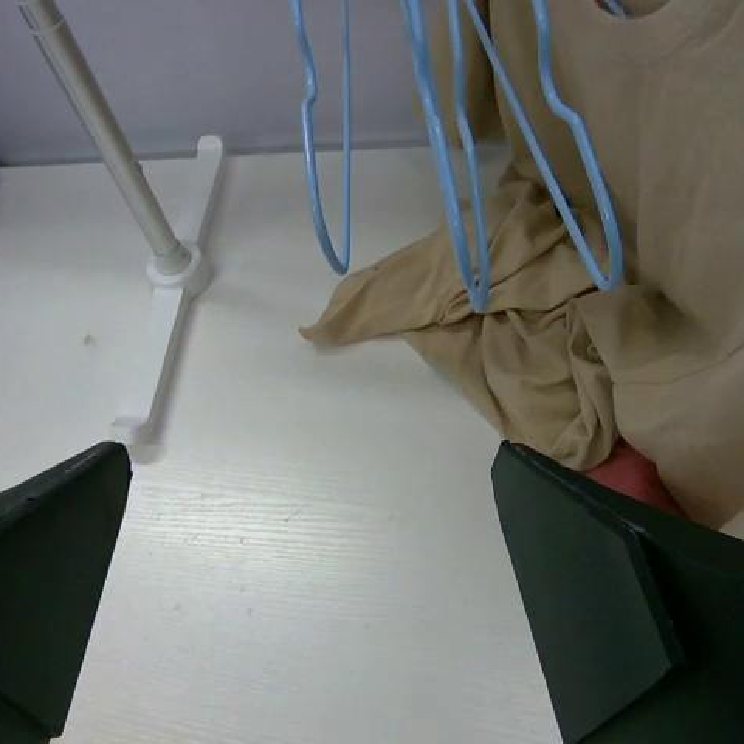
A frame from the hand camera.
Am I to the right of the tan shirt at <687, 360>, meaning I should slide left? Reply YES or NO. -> NO
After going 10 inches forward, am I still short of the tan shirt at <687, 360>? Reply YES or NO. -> NO
